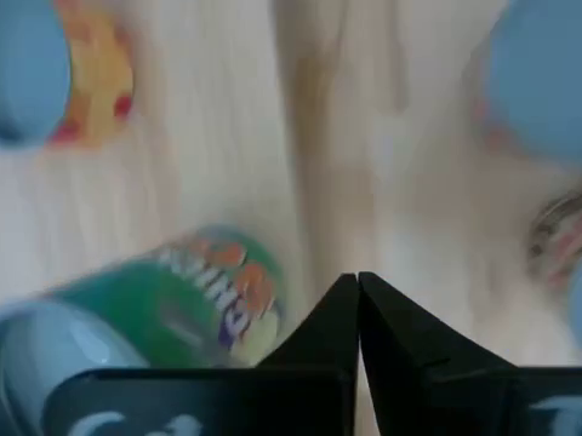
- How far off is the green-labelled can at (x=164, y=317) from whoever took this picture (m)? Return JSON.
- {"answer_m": 0.106}
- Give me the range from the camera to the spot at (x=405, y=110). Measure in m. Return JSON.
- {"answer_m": 0.181}
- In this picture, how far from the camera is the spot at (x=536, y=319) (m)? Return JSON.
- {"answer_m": 0.181}
